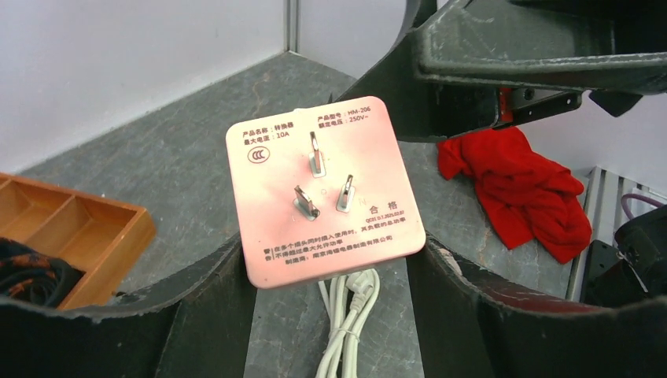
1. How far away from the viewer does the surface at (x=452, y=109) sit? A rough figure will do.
About 8in.
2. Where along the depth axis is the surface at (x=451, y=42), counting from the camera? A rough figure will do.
About 4in.
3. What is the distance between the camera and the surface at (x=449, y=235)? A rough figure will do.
About 19in.
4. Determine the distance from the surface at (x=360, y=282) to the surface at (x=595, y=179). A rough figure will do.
About 20in.
